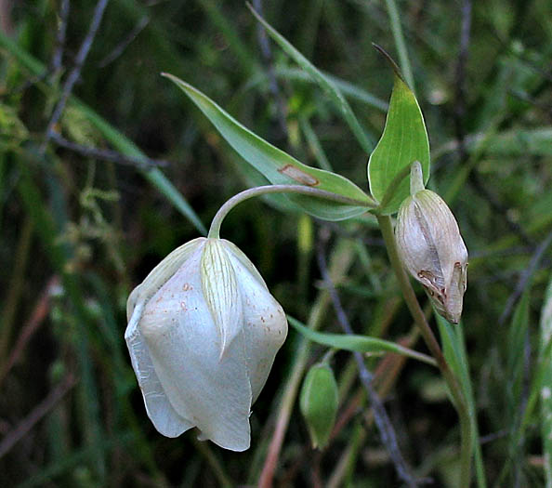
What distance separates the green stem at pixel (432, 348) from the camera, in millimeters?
Its depth is about 156 mm.

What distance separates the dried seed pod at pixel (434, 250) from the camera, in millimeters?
Its depth is about 138 mm.

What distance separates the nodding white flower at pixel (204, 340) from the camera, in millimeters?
Its depth is about 138 mm.

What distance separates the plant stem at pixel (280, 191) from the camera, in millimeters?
Its depth is about 144 mm.

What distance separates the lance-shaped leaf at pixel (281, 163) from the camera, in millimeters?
Its depth is about 152 mm.

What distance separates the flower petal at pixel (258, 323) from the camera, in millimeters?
Its depth is about 139 mm.

